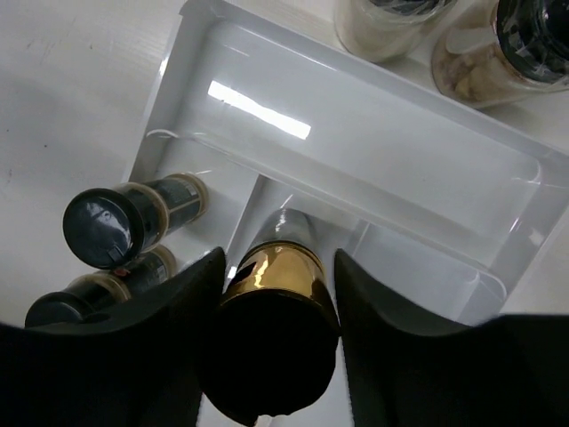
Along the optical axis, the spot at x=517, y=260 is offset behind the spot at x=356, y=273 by 12.6 centimetres.
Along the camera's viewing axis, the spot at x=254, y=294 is 9.4 centimetres out.
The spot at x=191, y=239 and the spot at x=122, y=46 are 15.4 centimetres apart.
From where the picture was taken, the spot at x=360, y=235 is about 26.3 centimetres away.
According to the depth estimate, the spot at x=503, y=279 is 24.0 centimetres from the camera.
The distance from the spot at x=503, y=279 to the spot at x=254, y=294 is 21.6 centimetres.
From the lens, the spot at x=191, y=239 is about 27.7 centimetres away.
